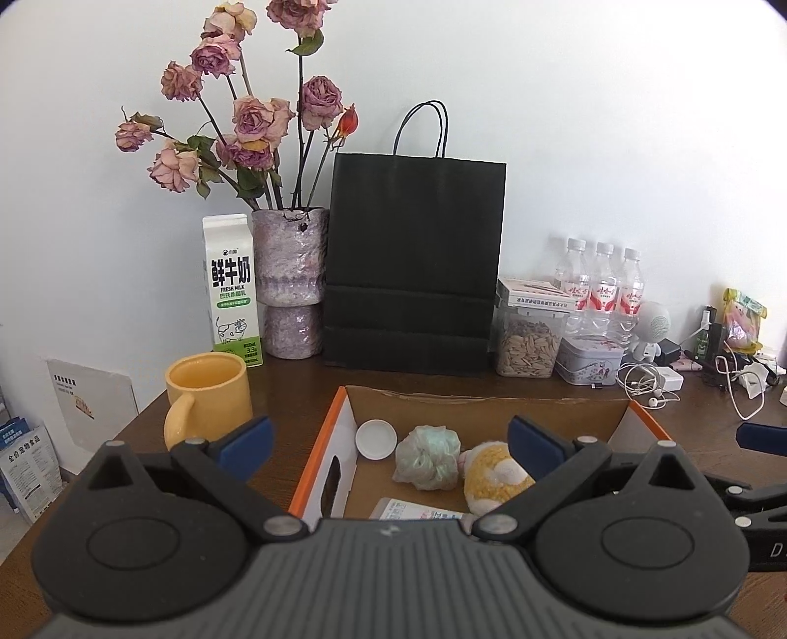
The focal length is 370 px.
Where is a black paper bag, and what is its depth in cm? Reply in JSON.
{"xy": [413, 231], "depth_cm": 51.5}
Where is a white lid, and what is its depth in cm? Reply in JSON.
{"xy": [375, 438], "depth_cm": 35.7}
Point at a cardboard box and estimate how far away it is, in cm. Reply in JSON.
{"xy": [340, 484], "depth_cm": 29.0}
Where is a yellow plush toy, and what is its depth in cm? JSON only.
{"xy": [490, 471], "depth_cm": 24.0}
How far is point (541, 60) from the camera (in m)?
0.50
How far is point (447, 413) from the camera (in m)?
0.36
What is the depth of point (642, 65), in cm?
46.7
